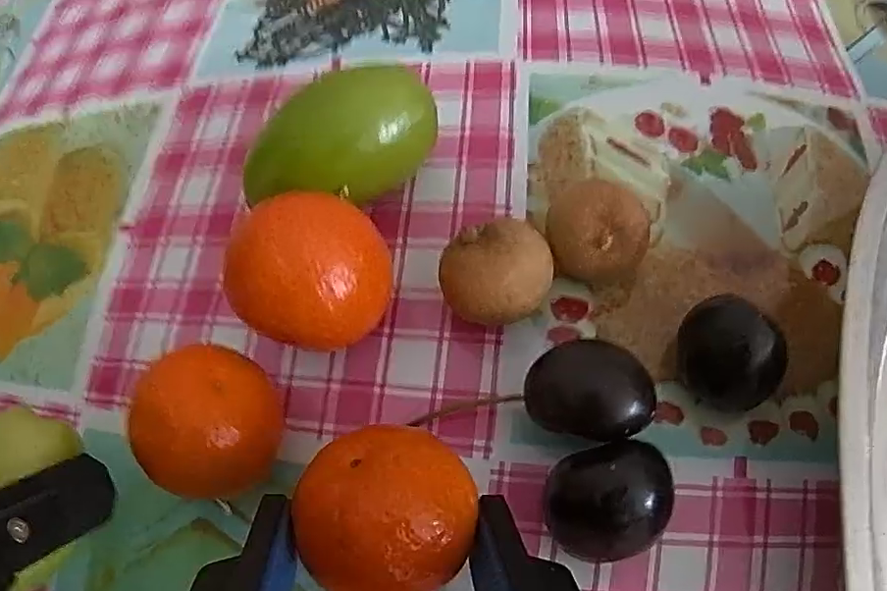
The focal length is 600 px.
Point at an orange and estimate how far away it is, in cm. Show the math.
Location: (388, 501)
Opposite edges: (291, 516), (476, 516)
Size in the image = 476 - 291 = 185 px
Physical size ≈ 3.5 cm
Distance from the camera = focal length × physical size / size in the image = 600 × 3.5 / 185 = 11.4 cm
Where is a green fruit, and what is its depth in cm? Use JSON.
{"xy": [355, 134], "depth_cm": 14.2}
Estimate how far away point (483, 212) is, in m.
0.16
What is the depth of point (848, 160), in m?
0.14
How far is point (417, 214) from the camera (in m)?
0.17
